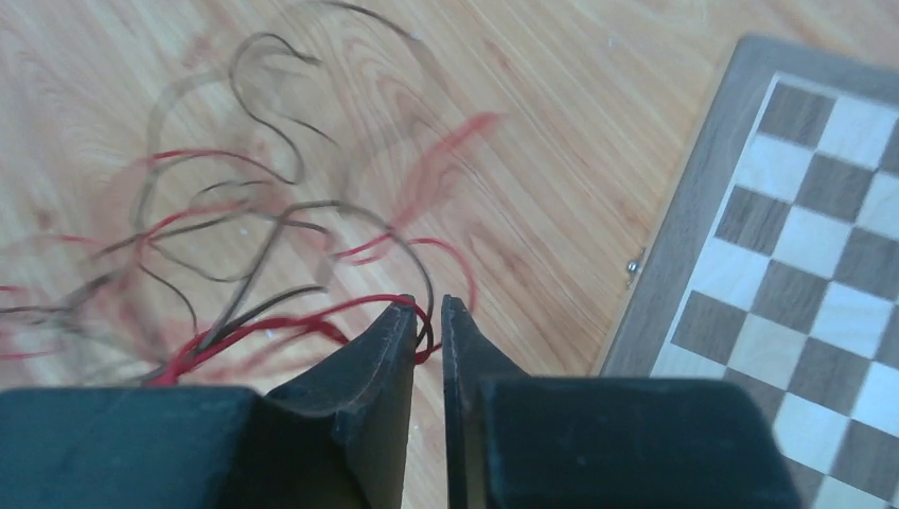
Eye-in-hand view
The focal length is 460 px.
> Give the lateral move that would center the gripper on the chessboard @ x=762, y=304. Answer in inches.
Right by 6.8 inches
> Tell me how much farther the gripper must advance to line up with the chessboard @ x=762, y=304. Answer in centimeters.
~4.8 centimeters
